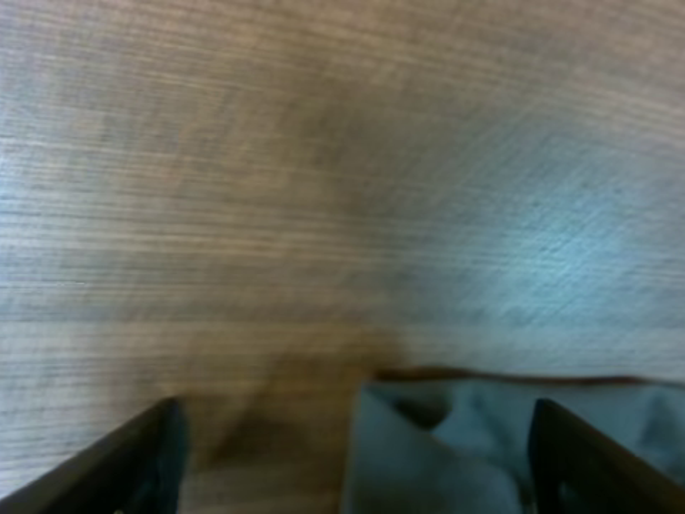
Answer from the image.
Which side of the fingers is the grey cloth seen at 438,461 on, and how far over? Tell me briefly.
Probably 0.020 m to the right.
Looking through the wrist camera, do I go up or down to face the grey cloth seen at 438,461 head-on? Tell me briefly.
Down, in the camera frame.
How much approach distance remains between the fingertips and the grey cloth seen at 438,461? Tell me briefly.
Around 0.011 m to go.
